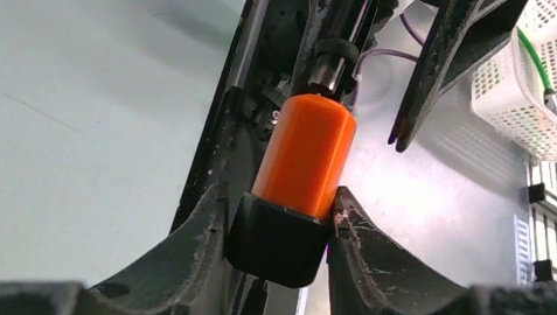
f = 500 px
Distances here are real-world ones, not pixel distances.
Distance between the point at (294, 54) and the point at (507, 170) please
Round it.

42 cm

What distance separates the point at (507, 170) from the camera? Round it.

75 cm

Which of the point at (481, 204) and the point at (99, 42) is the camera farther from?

the point at (481, 204)

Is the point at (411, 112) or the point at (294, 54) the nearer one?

the point at (411, 112)

